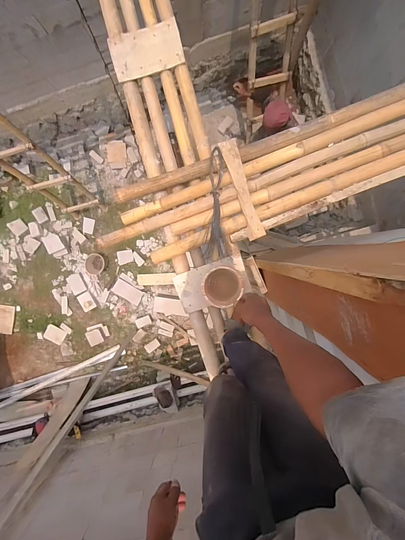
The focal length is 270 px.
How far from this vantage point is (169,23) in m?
1.05

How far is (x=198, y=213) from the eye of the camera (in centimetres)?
109.7

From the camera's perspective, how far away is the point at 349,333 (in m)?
0.84

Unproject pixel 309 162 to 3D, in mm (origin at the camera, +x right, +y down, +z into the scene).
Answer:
(420, -423, 1052)

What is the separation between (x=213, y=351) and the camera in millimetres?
1202

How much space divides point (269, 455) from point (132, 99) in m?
1.30

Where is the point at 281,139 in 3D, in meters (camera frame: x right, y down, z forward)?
(0.306, -0.509, 1.043)

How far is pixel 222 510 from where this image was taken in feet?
1.50

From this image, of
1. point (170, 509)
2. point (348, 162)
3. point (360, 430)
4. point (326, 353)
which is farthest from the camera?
point (348, 162)

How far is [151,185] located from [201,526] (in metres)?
1.00

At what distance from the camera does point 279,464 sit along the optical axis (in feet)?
1.78

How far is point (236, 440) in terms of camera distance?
0.55 m

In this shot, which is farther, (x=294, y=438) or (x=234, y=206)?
(x=234, y=206)

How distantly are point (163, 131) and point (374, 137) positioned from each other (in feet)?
2.75

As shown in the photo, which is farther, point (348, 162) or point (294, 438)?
point (348, 162)

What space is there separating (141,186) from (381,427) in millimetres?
1044

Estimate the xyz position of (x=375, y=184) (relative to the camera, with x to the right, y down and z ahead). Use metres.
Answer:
(0.679, -0.336, 1.052)

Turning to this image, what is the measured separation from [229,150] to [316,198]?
0.40 metres

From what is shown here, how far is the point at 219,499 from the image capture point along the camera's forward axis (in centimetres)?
47.4

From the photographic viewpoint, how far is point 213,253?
1085 mm

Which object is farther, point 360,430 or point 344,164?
point 344,164

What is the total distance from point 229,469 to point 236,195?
2.893ft

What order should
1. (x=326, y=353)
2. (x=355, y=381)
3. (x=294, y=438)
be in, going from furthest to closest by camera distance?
(x=294, y=438) → (x=326, y=353) → (x=355, y=381)
